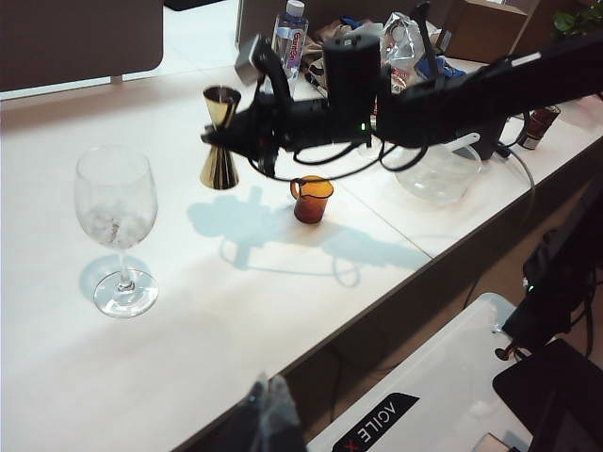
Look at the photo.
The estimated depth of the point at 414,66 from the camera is 40.8 in.
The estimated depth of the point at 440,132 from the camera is 17.9 in.
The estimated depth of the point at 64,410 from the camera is 17.2 in.
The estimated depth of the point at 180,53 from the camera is 41.8 in.
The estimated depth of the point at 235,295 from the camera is 22.9 in.
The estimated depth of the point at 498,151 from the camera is 40.6 in.
